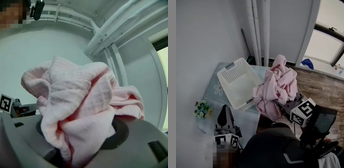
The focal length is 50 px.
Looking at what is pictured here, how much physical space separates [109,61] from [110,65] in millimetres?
86

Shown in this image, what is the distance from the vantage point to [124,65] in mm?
852

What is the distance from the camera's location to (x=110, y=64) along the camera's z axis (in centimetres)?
93.5

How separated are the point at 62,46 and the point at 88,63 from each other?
65.5 cm

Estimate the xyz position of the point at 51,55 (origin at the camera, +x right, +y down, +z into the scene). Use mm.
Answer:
(-572, -502, 765)

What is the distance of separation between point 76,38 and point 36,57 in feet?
3.44

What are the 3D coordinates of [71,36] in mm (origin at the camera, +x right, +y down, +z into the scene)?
(-291, -1184, 1040)

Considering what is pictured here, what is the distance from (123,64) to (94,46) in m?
0.62

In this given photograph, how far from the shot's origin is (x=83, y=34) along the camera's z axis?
4.060 ft

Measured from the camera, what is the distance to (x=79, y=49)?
1.07 metres

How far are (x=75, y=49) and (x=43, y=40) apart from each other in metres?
0.71

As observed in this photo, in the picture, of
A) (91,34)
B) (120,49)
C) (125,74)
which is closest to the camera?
(125,74)

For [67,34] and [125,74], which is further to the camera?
[67,34]

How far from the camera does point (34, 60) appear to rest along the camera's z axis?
0.62m

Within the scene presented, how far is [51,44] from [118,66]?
1.35 m

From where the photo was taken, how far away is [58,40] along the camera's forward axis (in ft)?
2.85

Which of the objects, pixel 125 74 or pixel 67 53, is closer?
pixel 125 74

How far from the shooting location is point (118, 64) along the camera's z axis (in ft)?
2.87

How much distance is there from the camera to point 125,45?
2.485 feet

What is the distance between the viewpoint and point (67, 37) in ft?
3.21

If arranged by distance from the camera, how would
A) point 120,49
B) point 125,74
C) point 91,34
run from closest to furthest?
point 125,74, point 120,49, point 91,34

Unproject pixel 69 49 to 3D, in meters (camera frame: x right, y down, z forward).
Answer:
(-0.287, -0.696, 0.953)

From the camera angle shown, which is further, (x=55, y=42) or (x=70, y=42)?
(x=70, y=42)
